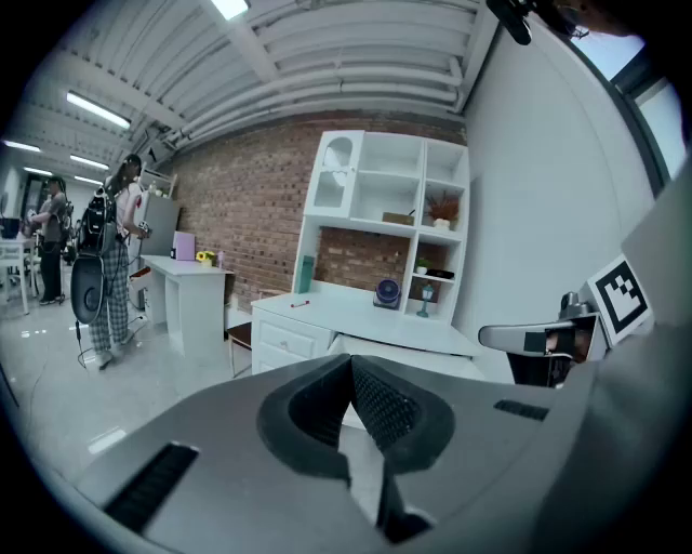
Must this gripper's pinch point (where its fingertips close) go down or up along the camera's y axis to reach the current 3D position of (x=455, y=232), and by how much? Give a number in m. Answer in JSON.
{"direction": "up", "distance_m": 0.291}

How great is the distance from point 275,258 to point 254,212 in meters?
0.524

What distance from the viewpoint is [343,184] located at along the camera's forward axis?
937 millimetres

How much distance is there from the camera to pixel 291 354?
64.0cm

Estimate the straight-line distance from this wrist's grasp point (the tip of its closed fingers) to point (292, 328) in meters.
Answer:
0.604

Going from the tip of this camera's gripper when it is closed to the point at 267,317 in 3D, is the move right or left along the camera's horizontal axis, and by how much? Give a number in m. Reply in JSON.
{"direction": "left", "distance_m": 0.362}

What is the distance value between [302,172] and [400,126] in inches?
40.45

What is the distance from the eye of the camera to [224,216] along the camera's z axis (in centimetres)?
147.6

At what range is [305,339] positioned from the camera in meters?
0.625

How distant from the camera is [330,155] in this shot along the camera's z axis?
0.945 metres

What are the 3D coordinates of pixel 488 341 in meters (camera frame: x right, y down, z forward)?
(0.168, 0.082, 0.152)

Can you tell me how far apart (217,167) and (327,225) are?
179.4 centimetres

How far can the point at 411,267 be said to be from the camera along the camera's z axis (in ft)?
2.902

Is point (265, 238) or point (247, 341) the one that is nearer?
point (247, 341)

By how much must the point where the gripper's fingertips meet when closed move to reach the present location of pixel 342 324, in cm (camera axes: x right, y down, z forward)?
(-3.4, 15.4, 53.8)

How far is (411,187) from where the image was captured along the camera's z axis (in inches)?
38.71

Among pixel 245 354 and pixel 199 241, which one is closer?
pixel 245 354

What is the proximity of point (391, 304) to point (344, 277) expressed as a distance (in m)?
0.433

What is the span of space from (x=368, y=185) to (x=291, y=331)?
41.30 inches

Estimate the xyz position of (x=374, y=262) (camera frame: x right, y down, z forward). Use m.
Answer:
(0.200, -0.083, 1.231)

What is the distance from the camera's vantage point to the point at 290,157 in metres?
1.335

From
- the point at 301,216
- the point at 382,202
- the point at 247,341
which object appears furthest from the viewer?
the point at 301,216

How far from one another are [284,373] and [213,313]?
1.742 metres

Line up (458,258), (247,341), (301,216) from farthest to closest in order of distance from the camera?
(301,216)
(247,341)
(458,258)

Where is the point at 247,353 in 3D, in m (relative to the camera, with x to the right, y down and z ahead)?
(-1.027, 0.812, 1.400)

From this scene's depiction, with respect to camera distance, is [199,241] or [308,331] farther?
[199,241]

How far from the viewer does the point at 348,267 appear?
1266 millimetres
